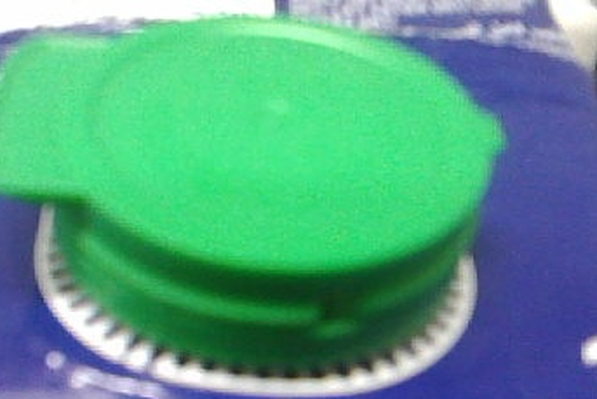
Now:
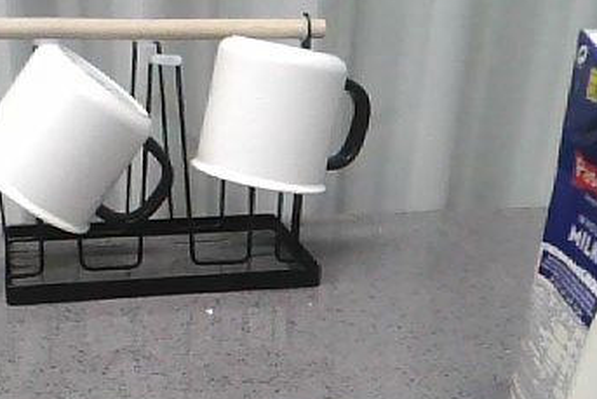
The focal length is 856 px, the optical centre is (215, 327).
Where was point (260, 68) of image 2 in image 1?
hidden
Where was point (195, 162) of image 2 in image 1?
hidden
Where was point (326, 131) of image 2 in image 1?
hidden
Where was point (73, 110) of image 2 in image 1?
hidden
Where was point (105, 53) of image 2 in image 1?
out of view
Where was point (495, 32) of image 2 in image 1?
out of view
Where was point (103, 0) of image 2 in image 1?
out of view
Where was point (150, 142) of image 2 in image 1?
hidden
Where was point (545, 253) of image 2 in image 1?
out of view
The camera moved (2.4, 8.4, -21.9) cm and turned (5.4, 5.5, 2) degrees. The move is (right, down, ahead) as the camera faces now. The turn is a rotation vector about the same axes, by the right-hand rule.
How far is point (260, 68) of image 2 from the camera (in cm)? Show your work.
In image 1: hidden, so can't triangulate
Depth by eye ≈ 52.9 cm
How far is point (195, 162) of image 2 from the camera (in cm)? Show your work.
In image 1: hidden, so can't triangulate
Depth by eye ≈ 57.7 cm
